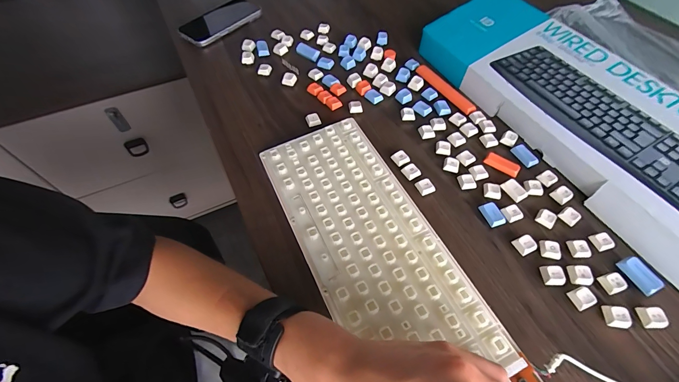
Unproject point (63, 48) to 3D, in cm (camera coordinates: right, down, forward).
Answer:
(-70.0, -36.0, 80.6)

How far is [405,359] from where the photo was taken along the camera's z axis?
21.0 cm

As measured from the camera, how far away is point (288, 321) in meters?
0.241

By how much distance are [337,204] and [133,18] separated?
85.0 centimetres

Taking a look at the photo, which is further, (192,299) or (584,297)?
(584,297)

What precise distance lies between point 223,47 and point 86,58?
524 millimetres

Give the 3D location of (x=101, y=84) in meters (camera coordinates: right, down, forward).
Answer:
(-0.527, -0.237, 0.706)

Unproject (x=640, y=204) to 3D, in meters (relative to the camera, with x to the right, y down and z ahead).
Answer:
(0.311, 0.014, 0.329)

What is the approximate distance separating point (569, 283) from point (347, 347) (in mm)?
243

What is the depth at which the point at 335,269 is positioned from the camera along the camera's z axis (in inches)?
12.24

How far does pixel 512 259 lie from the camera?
13.18 inches

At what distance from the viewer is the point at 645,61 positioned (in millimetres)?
541

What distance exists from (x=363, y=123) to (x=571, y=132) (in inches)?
10.12

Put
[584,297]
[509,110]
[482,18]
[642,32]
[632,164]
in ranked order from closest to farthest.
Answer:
[584,297] < [632,164] < [509,110] < [482,18] < [642,32]

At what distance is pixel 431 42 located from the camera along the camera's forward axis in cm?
51.2

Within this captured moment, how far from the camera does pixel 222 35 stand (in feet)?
1.806

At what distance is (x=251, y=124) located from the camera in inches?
17.55

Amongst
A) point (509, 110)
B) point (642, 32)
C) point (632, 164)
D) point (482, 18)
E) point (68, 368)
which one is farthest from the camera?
point (642, 32)

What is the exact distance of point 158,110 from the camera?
782mm

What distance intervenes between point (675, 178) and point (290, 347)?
0.419 meters

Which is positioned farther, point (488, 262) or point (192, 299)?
point (488, 262)

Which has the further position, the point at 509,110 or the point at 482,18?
the point at 482,18

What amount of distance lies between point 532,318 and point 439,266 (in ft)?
0.334
